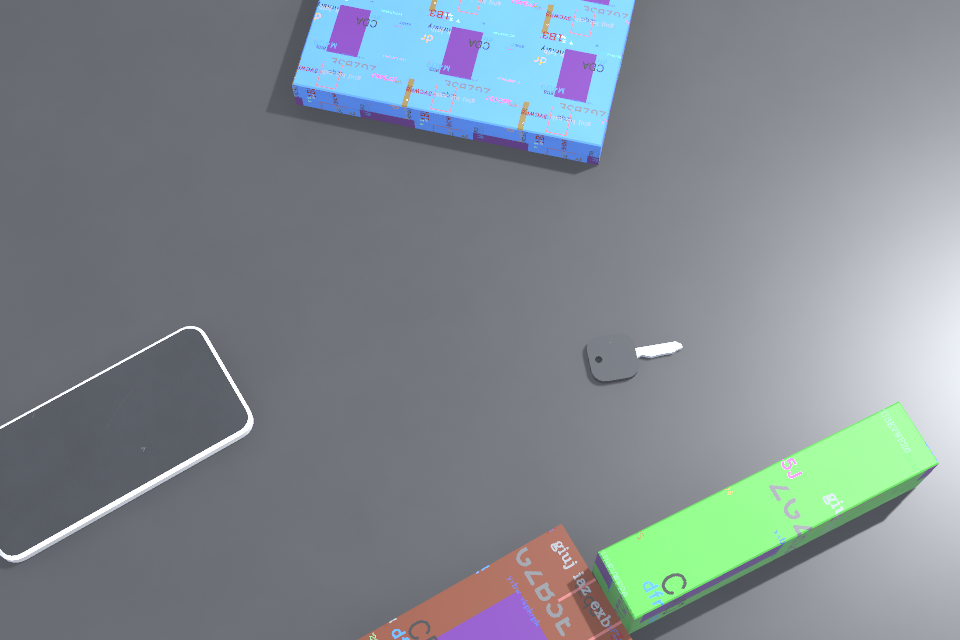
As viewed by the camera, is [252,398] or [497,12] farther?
[497,12]

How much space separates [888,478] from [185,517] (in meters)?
0.36

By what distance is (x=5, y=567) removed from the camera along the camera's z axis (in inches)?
30.51

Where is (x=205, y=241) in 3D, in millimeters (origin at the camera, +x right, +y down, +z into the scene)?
(-156, -45, 846)

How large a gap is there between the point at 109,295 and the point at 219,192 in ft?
0.28

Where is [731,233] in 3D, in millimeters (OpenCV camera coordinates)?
(143, -49, 848)

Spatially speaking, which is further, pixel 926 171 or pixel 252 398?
pixel 926 171

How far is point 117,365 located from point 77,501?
0.254 ft

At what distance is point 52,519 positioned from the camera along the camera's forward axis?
2.547ft

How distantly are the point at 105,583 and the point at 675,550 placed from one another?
0.29m

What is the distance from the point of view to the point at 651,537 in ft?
2.42

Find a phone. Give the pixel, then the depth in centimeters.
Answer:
[114,440], 79.3 centimeters

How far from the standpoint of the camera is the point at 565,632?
2.437 feet

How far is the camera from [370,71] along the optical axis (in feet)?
2.83

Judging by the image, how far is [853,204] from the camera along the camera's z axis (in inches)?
33.66

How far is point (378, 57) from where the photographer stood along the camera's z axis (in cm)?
86.5

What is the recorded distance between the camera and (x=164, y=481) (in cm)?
79.1

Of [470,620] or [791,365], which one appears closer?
[470,620]
